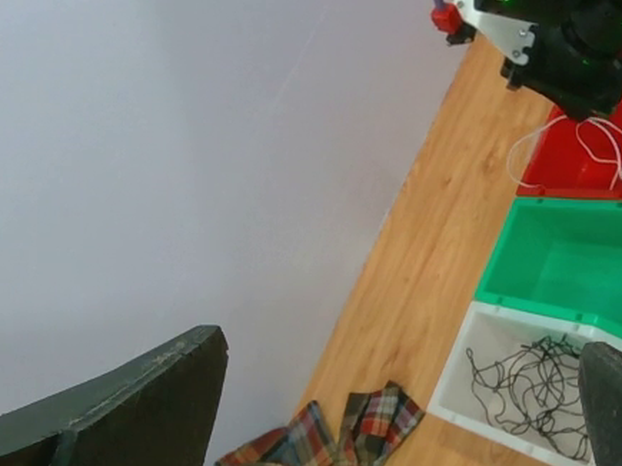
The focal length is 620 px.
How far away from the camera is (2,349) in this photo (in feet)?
2.17

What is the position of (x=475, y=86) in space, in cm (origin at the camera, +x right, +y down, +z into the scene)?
(24.4, -21.6, 90.1)

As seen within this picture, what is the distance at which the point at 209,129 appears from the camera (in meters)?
0.75

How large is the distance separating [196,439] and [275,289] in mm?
686

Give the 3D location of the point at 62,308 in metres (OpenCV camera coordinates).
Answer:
(-0.257, 0.080, 0.687)

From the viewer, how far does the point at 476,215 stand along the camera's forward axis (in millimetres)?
770

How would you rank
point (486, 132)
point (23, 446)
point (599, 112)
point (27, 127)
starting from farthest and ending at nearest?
point (486, 132), point (27, 127), point (599, 112), point (23, 446)

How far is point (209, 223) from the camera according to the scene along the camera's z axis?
76.5 centimetres

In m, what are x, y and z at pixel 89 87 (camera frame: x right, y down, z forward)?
(-0.223, -0.148, 0.681)

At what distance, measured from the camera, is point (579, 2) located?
394mm

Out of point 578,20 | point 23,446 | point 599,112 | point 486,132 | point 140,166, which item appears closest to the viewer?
point 23,446

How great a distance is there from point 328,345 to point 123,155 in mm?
366

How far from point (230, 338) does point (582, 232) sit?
1.452 feet

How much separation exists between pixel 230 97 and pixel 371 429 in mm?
424

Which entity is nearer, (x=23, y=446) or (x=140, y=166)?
(x=23, y=446)

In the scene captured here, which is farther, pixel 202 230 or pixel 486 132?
pixel 486 132

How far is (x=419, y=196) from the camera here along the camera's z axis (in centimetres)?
87.3

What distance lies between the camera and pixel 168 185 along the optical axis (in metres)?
0.73

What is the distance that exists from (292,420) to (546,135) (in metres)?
0.51

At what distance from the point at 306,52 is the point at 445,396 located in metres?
0.47

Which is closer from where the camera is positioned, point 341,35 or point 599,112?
point 599,112

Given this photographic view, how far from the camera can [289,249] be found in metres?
0.83

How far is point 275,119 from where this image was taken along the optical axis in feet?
2.61
